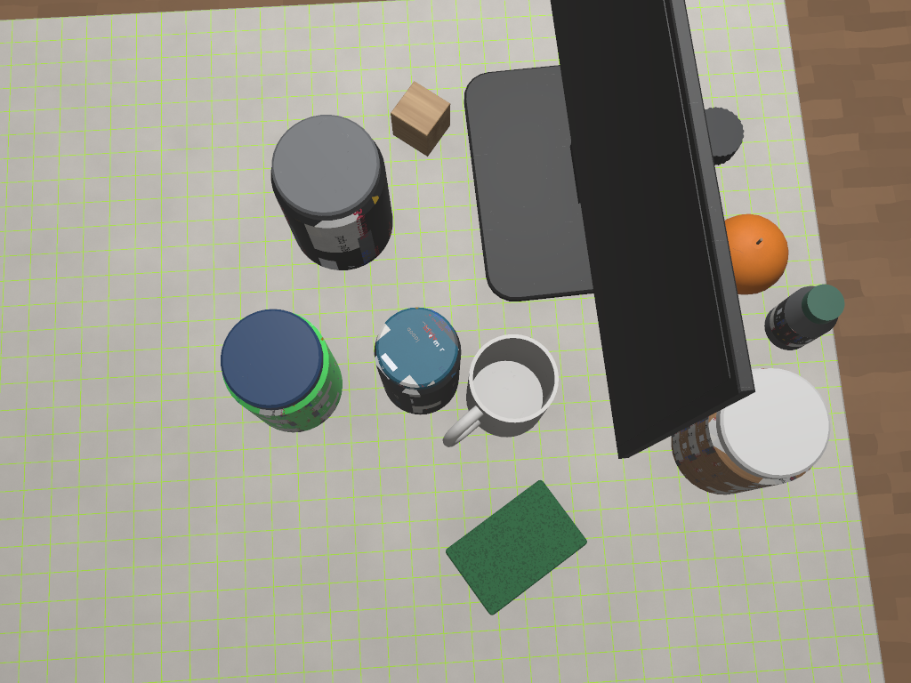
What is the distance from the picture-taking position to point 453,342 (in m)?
0.73

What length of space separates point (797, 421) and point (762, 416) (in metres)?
0.03

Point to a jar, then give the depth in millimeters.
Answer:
[333, 191], 748 millimeters

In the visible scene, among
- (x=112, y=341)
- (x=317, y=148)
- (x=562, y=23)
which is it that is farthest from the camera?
(x=112, y=341)

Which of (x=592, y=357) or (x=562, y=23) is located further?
(x=592, y=357)

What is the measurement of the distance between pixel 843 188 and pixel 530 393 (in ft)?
3.64

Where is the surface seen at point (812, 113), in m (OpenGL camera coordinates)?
(0.636, 0.406, -1.755)

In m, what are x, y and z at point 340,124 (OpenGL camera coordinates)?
(-0.089, 0.167, -0.759)

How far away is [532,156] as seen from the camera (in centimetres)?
89.7

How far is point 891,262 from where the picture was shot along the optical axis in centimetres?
169.8

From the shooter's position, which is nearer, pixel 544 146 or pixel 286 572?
pixel 286 572

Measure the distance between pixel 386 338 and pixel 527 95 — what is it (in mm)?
309

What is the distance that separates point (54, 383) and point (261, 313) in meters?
0.24

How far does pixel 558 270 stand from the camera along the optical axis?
0.87 m

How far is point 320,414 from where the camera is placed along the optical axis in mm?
813

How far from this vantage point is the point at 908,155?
5.711 feet

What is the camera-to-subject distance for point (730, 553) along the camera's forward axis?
83.4 cm

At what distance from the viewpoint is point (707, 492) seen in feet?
2.77

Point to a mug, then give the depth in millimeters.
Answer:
[507,389], 858 millimeters
